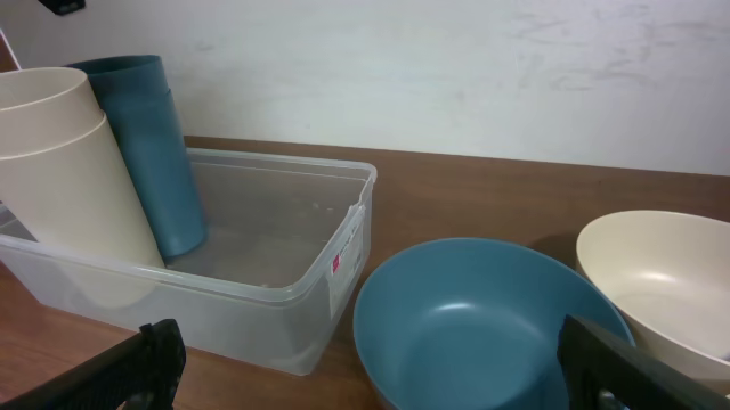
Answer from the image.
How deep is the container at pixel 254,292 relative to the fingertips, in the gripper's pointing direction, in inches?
4 in
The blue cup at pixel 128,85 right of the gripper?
no
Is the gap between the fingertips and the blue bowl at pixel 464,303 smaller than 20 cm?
no
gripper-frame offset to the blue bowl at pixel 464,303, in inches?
right 3 in, then down 5 in, then forward 7 in
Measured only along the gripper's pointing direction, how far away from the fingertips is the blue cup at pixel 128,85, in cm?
25 cm
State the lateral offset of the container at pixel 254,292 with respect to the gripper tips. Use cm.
left 7 cm
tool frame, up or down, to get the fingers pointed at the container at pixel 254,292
down
